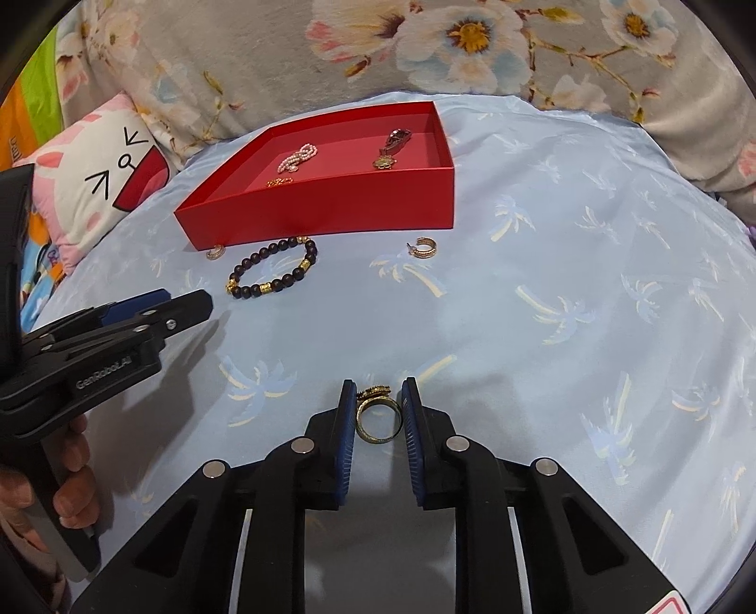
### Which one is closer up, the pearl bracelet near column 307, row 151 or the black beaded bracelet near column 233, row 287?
the black beaded bracelet

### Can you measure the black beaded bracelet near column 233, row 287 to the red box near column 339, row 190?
3.9 inches

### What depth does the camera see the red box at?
7.3 inches

